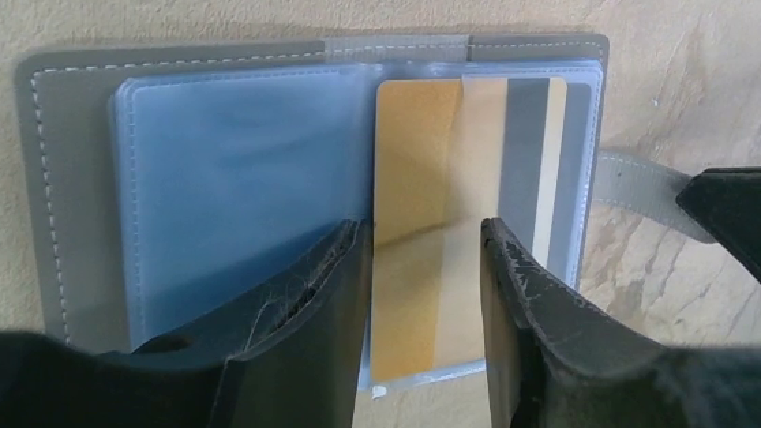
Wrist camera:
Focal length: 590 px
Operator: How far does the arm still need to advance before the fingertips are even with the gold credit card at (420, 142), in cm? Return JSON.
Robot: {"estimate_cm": 1.6}
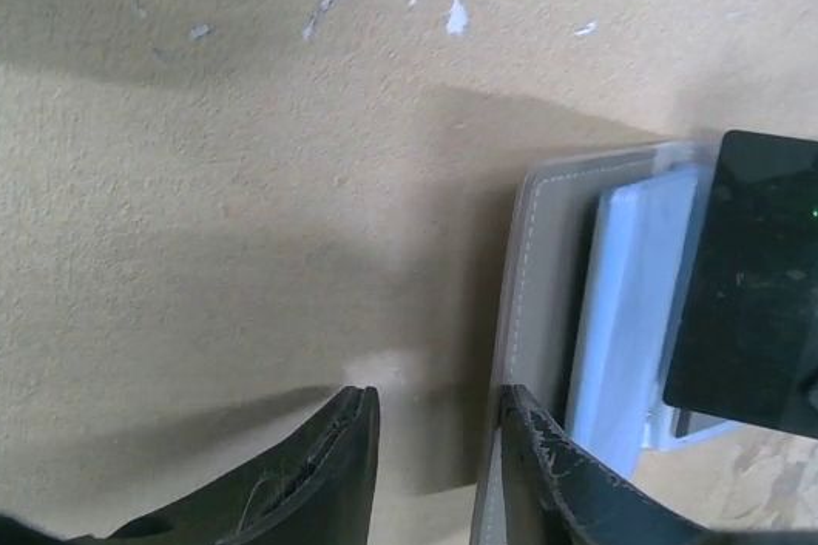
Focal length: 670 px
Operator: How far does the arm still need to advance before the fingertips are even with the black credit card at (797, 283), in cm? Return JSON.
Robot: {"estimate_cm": 4.2}
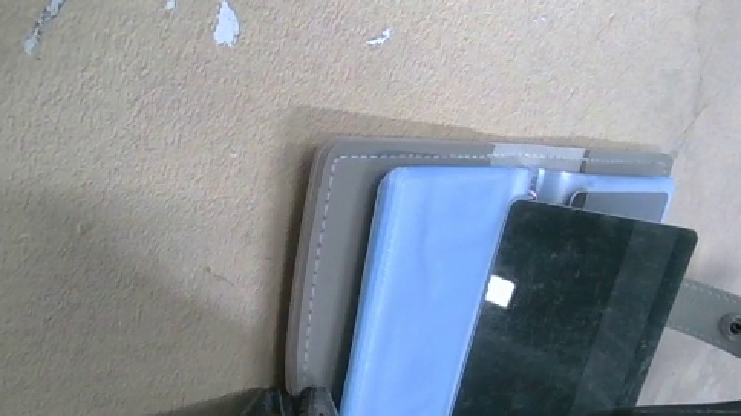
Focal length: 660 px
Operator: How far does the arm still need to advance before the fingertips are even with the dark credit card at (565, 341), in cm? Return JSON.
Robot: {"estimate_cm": 3.3}
